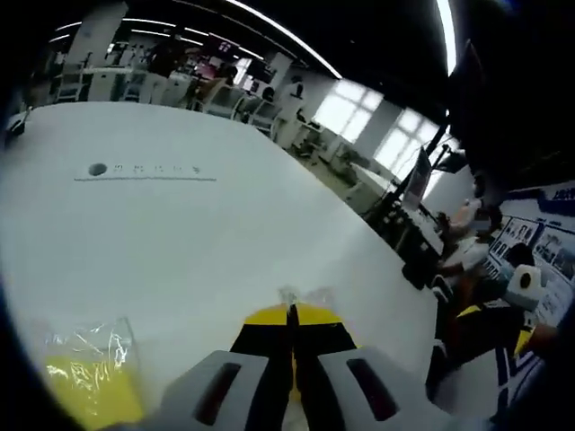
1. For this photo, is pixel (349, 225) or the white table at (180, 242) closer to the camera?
The white table at (180, 242).
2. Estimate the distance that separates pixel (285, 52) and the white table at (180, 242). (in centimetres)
Around 679 centimetres.
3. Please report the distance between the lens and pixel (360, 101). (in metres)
Around 4.24 metres.
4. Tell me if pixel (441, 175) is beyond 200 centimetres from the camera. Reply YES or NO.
YES.
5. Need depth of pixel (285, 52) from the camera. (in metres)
Around 4.45 metres.
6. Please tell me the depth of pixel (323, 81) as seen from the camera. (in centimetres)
Around 474 centimetres.
